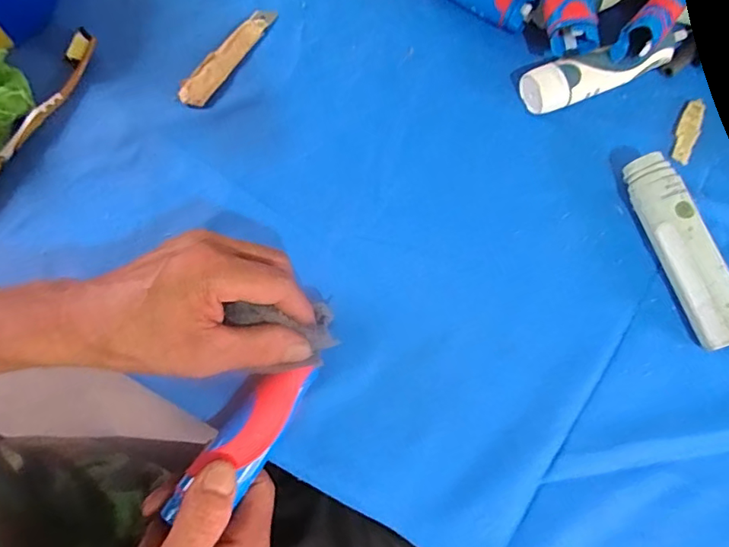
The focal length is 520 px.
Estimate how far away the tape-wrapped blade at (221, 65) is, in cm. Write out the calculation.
Opposite edges: (264, 10), (184, 105)
True size ≈ 10.0 cm
Size in the image = sqrt((264 - 184)^2 + (105 - 10)^2) = 124 px
Depth = focal length * true size / size in the image = 520 * 10.0 / 124 = 41.9 cm
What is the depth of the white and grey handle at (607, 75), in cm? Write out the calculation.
Opposite edges: (519, 97), (682, 37)
True size ≈ 13.9 cm
Size in the image = sqrt((682 - 519)^2 + (97 - 37)^2) = 174 px
Depth = focal length * true size / size in the image = 520 * 13.9 / 174 = 41.5 cm
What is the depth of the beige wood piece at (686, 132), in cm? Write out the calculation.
Opposite edges: (700, 99), (678, 163)
True size ≈ 5.4 cm
Size in the image = sqrt((700 - 678)^2 + (163 - 99)^2) = 68 px
Depth = focal length * true size / size in the image = 520 * 5.4 / 68 = 41.3 cm
